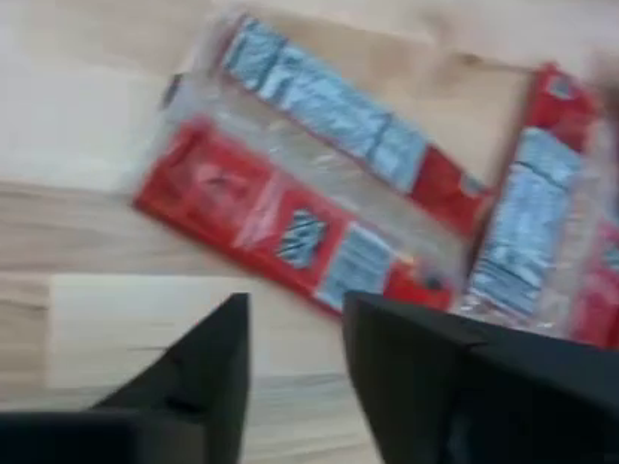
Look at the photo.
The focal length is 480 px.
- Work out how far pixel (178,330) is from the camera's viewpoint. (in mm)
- 197 mm
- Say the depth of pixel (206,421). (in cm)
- 6.3 cm
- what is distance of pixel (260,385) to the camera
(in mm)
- 210 mm
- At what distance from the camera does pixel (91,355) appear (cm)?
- 17.9 cm
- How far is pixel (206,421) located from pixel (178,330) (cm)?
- 14.0 cm
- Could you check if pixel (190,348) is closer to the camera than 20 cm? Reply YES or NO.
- YES
